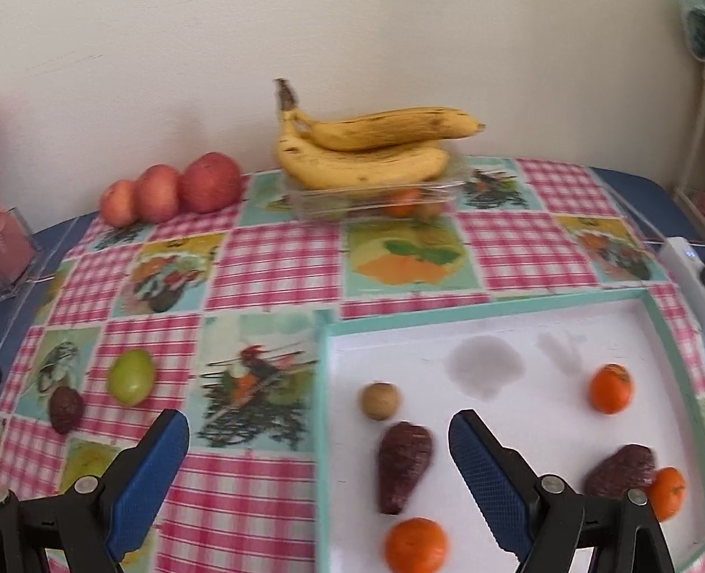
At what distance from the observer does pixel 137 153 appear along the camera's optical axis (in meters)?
0.42

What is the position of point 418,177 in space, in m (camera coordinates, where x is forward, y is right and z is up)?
(0.309, 0.063, 0.103)

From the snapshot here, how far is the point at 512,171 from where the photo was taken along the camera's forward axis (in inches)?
15.98

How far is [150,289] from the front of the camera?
1.017 feet

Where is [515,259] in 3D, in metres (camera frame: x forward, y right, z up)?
(0.291, 0.150, 0.027)

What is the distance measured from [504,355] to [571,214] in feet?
0.77

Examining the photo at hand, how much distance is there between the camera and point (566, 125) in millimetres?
392

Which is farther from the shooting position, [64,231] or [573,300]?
[64,231]

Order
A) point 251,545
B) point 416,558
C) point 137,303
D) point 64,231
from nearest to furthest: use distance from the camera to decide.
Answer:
point 416,558, point 251,545, point 137,303, point 64,231

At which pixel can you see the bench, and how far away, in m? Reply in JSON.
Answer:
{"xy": [262, 521], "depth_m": 0.171}

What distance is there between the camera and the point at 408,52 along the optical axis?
1.140 feet

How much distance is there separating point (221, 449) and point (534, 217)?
0.38 metres

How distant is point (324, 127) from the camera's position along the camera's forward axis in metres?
0.32

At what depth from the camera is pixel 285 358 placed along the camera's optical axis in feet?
0.82

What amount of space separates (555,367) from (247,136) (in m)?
0.44

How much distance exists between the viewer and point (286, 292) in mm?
288

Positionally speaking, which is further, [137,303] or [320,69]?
[320,69]

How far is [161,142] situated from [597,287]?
56.0 cm
